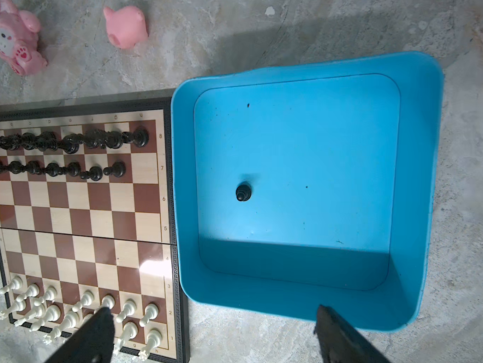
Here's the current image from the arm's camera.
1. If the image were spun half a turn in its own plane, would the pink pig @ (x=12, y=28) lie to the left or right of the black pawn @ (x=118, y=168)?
right
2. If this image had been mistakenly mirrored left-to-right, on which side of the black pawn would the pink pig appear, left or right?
right
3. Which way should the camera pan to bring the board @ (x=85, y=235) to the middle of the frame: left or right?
left
